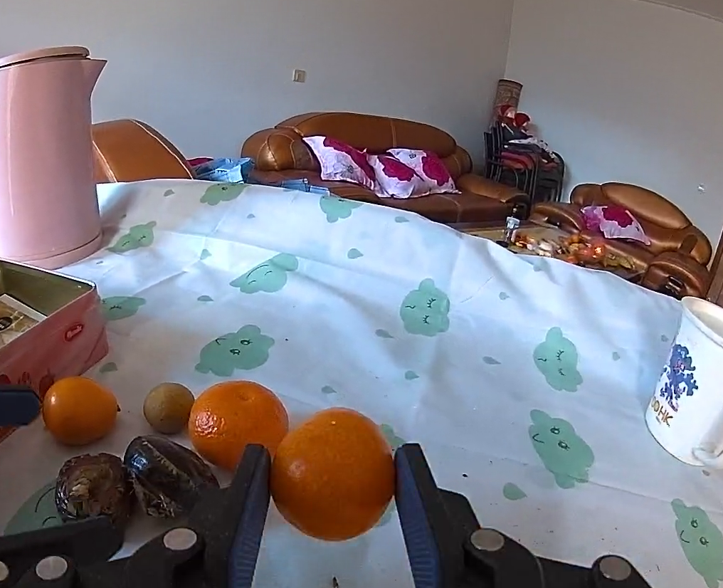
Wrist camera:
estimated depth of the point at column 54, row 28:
5.1 ft
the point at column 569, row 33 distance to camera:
11.3 ft
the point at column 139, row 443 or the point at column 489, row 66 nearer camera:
the point at column 139, row 443
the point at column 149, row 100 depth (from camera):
7.0 ft
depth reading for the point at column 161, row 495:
0.5 ft
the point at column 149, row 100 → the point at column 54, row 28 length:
2.5 ft
